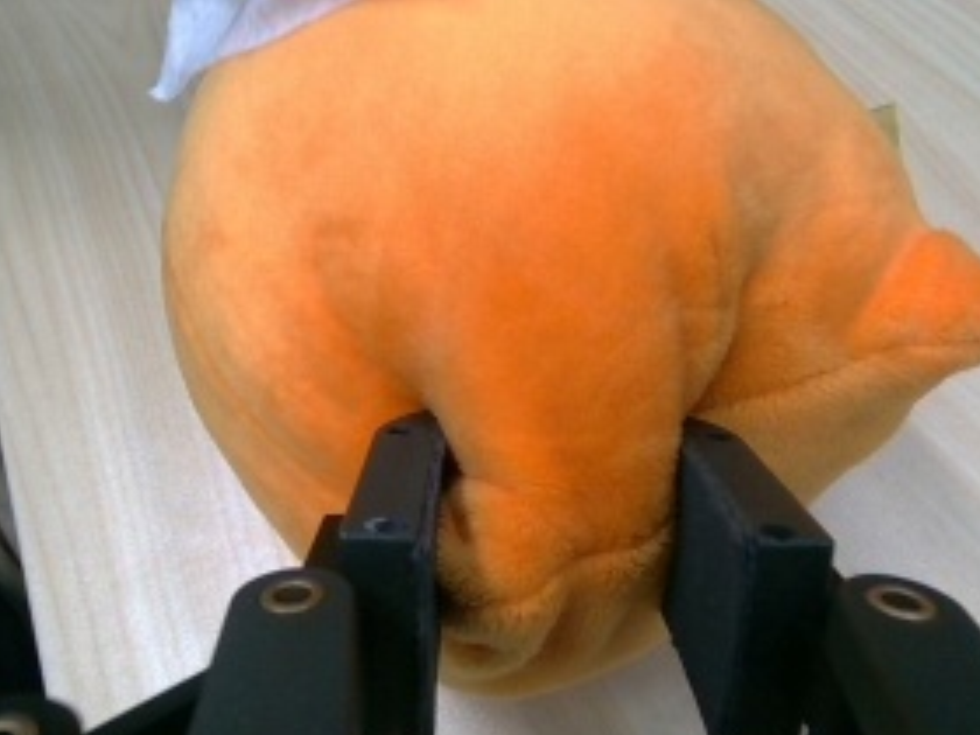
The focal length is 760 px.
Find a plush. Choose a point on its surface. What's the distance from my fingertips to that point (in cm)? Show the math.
Where the fingertips would meet: pixel (535, 475), depth ≈ 11.2 cm
Plush: pixel (544, 222), depth ≈ 8.0 cm
Ahead = object depth − fingertip depth = 8.0 − 11.2 = -3.2 cm
Right of the fingertips ≈ -0.2 cm
Down from the fingertips ≈ -2.9 cm
Total distance = √(ahead² + right² + down²) = √((-3.2)² + (-0.2)² + (-2.9)²) = 4.3 cm
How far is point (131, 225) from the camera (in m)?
0.230
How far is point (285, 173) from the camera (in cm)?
9.2
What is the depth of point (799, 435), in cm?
9.8
